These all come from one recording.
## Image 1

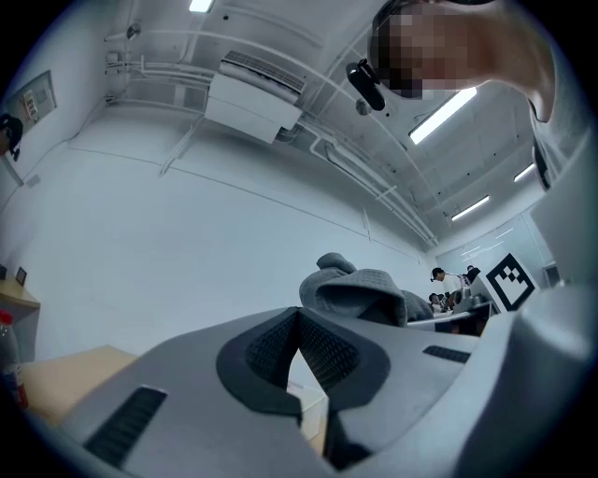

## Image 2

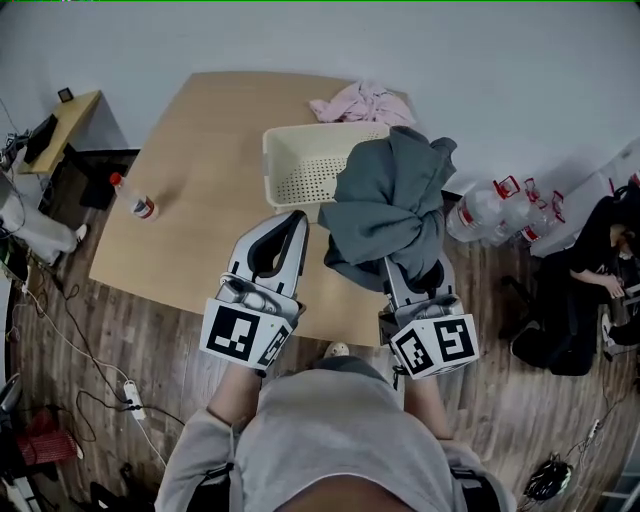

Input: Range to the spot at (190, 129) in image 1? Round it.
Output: 1.1 m.
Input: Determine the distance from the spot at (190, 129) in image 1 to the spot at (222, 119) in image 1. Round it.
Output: 0.4 m.
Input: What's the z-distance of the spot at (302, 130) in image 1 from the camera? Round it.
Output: 1.5 m.
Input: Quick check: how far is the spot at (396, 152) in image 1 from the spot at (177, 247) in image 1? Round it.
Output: 3.9 m.
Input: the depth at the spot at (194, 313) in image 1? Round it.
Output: 0.7 m.
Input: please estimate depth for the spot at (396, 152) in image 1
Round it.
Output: 2.4 m.
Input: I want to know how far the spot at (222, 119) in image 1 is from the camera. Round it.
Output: 1.2 m.
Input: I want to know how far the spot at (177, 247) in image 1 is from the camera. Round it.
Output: 0.8 m.
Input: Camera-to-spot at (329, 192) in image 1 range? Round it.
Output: 2.1 m.
